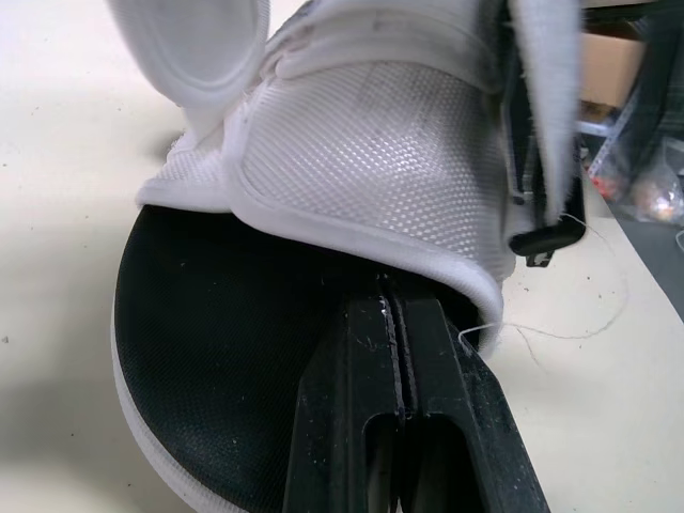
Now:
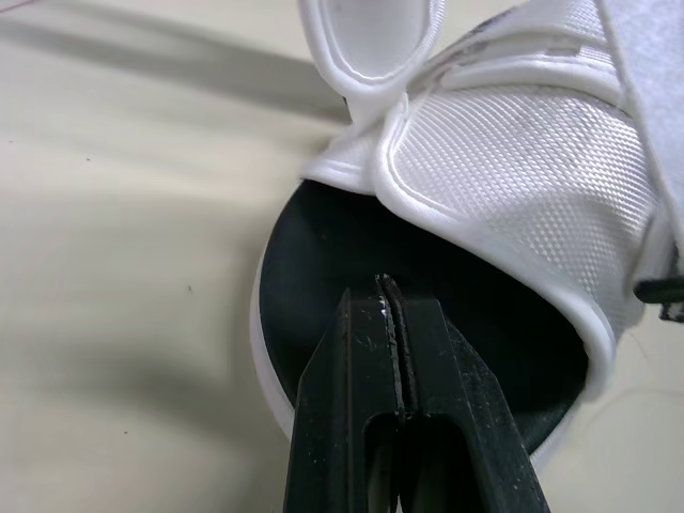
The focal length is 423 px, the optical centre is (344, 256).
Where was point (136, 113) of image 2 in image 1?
out of view
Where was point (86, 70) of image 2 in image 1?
out of view
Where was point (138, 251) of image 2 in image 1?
out of view
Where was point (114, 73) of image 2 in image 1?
out of view
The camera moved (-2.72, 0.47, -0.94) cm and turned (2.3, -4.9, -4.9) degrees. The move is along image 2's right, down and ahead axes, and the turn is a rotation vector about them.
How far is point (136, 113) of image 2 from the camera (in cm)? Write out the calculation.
Match in image 1: out of view, so can't triangulate
Depth by eye ~ 18.0 cm
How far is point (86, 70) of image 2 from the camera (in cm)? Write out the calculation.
Match in image 1: out of view, so can't triangulate
Depth by eye ~ 20.1 cm
